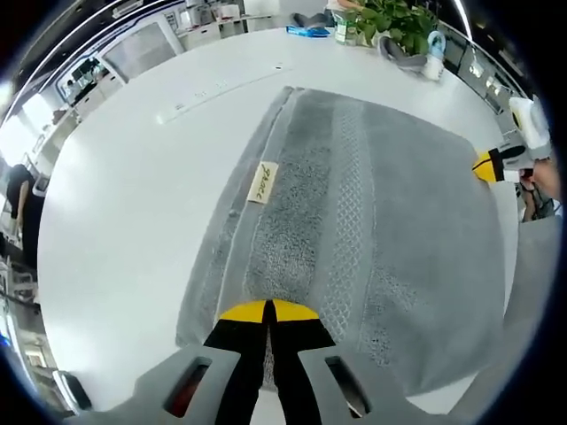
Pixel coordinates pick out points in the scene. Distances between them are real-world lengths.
[request] How far from pixel (280,125) is pixel (354,271)? A rough figure will do. Say it as you would aloud.
[reply] Sixteen centimetres
[request] Depth-wise, pixel (400,98) or pixel (149,231): which comes first?
[reply] Pixel (149,231)
[request] What's the depth of pixel (149,127) in this frame? A rough figure will do. Say it as you would aloud.
[reply] Twenty-three centimetres
